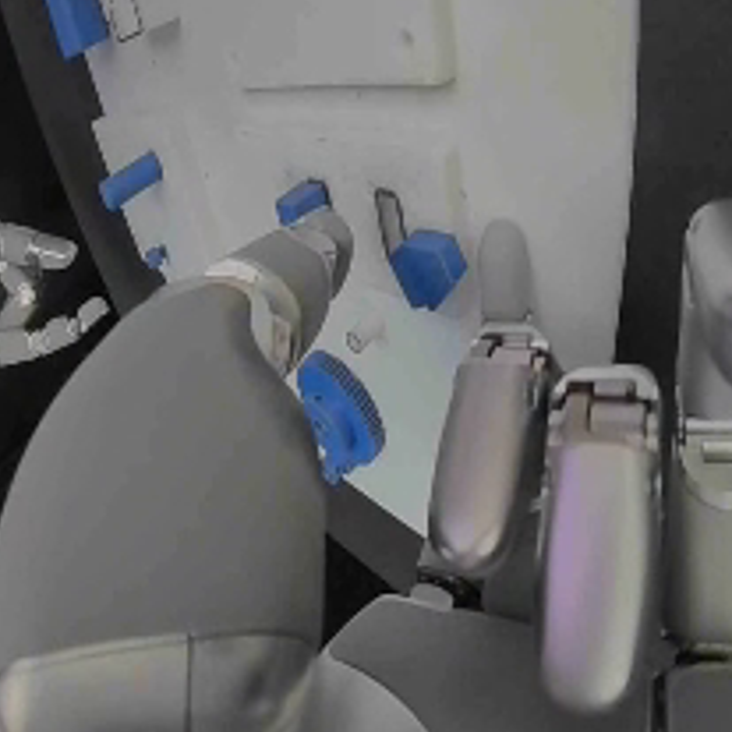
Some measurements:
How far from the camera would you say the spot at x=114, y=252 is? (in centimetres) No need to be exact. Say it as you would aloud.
Forty-six centimetres

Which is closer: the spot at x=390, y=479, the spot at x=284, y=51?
The spot at x=284, y=51

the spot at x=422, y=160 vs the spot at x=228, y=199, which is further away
The spot at x=228, y=199

